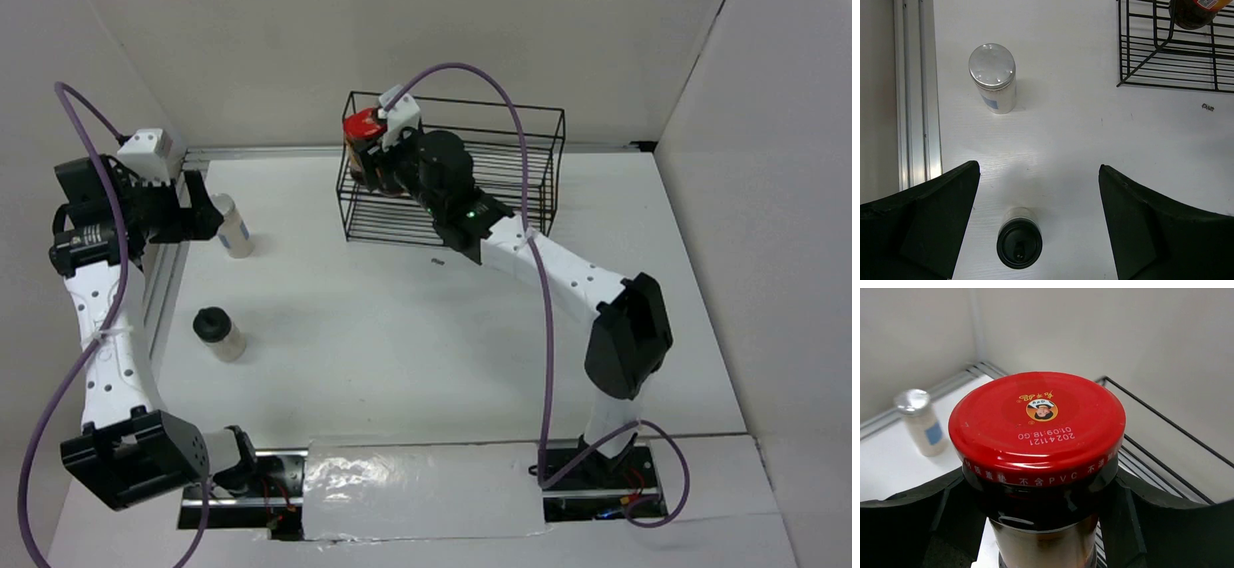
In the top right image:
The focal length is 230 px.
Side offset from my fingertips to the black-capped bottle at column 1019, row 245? 3.0 centimetres left, roughly.
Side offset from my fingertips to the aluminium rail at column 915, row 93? 24.5 centimetres left, roughly.
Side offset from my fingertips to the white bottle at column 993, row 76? 6.1 centimetres left, roughly.
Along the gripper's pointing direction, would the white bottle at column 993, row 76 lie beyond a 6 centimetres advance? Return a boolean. True
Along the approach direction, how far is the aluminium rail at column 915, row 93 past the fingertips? 26.1 centimetres forward.
